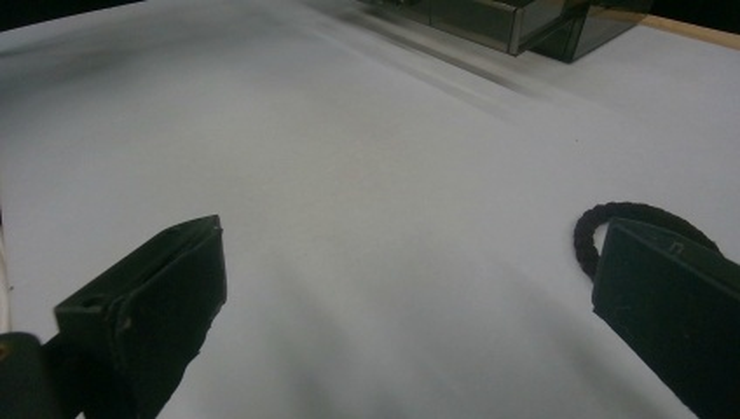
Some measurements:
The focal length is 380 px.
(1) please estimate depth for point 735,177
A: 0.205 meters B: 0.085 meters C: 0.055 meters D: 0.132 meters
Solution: A
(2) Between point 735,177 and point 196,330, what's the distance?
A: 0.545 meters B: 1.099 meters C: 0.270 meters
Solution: C
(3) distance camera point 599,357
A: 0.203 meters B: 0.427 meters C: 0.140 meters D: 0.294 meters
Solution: C
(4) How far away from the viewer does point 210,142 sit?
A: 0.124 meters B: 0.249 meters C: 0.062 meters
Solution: B
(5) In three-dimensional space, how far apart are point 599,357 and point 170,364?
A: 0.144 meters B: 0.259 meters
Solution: A
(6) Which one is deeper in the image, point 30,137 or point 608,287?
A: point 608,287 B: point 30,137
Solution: B
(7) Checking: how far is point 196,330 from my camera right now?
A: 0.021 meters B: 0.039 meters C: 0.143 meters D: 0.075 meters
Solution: D
